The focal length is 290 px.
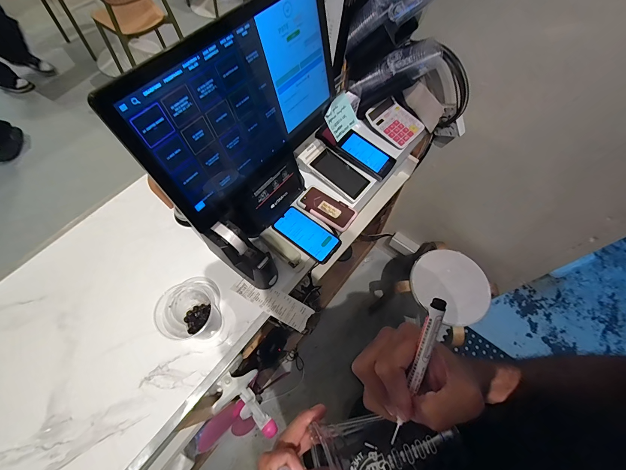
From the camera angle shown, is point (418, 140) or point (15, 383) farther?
point (418, 140)

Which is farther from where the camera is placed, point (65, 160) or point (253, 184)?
point (65, 160)

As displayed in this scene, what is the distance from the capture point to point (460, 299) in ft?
3.317

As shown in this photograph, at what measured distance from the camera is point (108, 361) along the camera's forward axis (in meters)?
0.553

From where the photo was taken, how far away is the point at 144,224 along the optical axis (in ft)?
2.255

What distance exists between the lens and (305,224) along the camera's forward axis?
686 mm

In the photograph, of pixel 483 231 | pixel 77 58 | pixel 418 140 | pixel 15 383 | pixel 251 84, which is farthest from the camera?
pixel 77 58

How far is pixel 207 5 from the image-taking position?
2227mm

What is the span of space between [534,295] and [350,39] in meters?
1.447

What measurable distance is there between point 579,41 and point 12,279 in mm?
1244

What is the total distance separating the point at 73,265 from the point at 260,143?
504 millimetres

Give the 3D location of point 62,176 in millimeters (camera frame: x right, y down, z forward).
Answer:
(-1448, -338, 1691)

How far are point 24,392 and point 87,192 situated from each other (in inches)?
59.76

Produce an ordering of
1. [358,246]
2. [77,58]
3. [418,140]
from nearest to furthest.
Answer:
1. [418,140]
2. [358,246]
3. [77,58]

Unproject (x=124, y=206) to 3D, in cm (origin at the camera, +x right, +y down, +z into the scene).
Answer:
(-45.1, -6.7, 70.0)

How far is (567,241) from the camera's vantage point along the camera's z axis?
835mm

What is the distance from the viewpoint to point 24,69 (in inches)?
71.86

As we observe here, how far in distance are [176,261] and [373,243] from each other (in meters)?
1.021

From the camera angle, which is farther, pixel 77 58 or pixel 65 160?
pixel 77 58

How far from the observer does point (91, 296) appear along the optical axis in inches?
23.72

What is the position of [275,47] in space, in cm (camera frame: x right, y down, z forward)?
(-5.6, -27.7, 43.2)

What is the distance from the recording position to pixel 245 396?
0.713m

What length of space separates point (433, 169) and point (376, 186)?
35.8 cm
